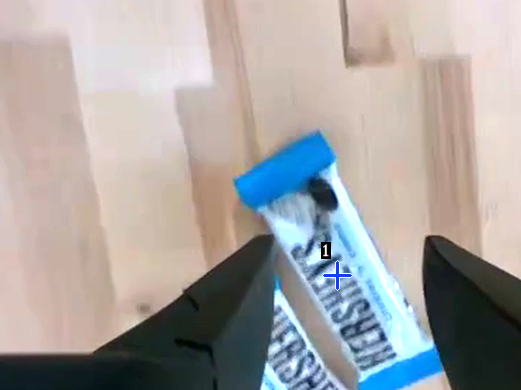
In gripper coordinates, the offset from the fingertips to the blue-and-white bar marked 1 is 0.1 inches left, 1.0 inches down and 1.4 inches forward.
